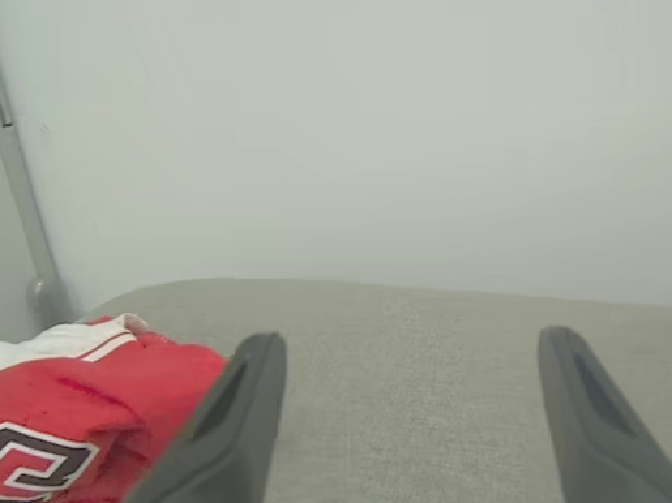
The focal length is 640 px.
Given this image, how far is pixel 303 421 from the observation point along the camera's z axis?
353 millimetres

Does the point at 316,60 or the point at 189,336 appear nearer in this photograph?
the point at 189,336

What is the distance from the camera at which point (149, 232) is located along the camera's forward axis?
2.679 feet

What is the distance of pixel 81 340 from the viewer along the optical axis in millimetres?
374

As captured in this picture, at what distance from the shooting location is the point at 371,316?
47.7 centimetres

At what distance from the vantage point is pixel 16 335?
0.83 meters

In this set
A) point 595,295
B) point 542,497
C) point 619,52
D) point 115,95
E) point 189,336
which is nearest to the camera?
point 542,497

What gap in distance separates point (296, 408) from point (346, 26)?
0.42 metres

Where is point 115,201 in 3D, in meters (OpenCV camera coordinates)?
(-0.258, -0.058, 0.815)

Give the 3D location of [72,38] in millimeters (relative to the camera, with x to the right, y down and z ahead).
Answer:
(-279, -228, 754)

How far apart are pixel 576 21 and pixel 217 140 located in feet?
1.30

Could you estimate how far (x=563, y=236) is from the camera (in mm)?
650

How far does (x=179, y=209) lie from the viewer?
790mm

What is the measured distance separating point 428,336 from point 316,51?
1.182 ft

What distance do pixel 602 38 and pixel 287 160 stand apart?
1.136 ft

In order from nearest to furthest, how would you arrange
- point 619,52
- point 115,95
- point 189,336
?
point 189,336 < point 619,52 < point 115,95

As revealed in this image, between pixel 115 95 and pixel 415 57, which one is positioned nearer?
pixel 415 57

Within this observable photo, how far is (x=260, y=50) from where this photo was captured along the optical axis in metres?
0.69

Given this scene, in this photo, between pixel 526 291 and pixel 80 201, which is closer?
pixel 526 291

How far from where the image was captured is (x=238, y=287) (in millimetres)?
563

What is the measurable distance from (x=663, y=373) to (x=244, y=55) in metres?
0.52

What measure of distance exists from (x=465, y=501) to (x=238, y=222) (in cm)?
53.7

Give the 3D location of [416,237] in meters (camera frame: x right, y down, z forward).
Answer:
(0.089, -0.015, 0.705)
